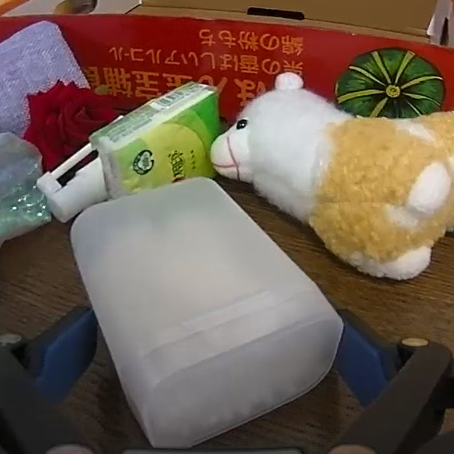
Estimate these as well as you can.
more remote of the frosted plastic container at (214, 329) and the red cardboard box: The red cardboard box.
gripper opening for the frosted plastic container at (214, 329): 0.055 m.
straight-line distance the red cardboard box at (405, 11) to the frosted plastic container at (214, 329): 0.407 m.
